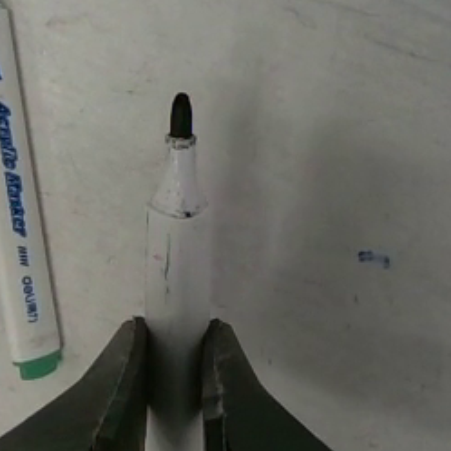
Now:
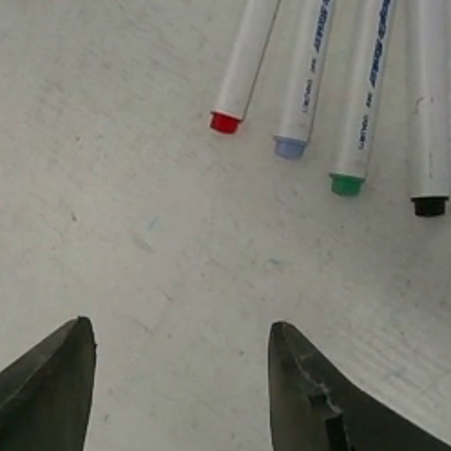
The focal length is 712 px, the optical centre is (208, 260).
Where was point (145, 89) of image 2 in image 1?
out of view
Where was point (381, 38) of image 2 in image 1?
[12, 169]
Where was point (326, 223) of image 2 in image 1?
[39, 398]
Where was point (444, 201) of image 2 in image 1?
hidden
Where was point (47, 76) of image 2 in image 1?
out of view
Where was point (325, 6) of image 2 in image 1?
out of view
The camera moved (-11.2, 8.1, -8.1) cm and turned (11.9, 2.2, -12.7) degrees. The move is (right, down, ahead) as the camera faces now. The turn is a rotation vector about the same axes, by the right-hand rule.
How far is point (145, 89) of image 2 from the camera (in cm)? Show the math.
Same point in image 1: out of view, so can't triangulate
Estimated depth ≈ 29.8 cm
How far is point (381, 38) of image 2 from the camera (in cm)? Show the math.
Same point in image 1: (12, 169)
Lens distortion: small
Corrected for the turn = (12, 169) rotated by (-11.9, -2.2, 12.7) degrees = (-7, 272)
Shift in x = -7 − 381 = -388 px
Pixels from centre = -7 − 208 = -215 px
Depth = (focal length × move right − pixels from centre × move ahead) ÷ shift = (712 × (-11.2) − (-215) × (-8.1)) ÷ (-388) = (-7974.4 − 1741.5) ÷ (-388) = -9715.9 ÷ (-388) = 25.0 cm
